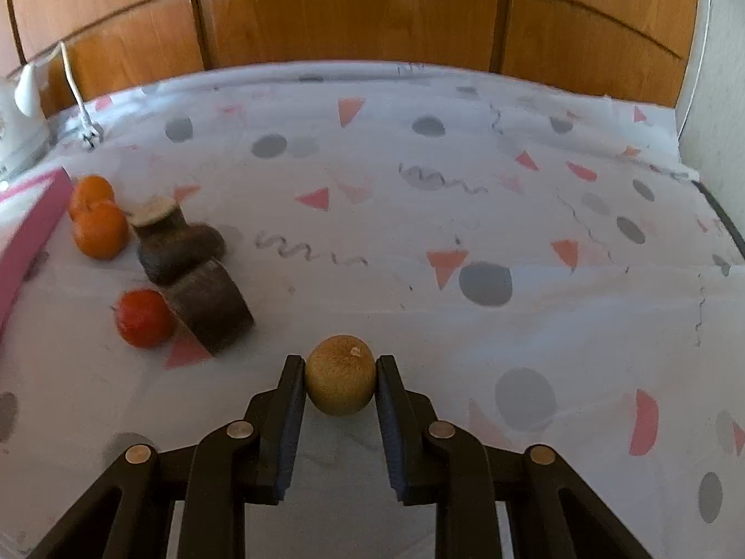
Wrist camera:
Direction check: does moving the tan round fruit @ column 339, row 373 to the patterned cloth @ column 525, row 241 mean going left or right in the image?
right
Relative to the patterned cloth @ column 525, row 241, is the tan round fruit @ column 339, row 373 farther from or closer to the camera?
closer
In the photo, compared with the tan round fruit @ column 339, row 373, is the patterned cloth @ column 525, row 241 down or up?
up
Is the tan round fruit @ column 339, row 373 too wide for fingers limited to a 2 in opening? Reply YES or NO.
NO
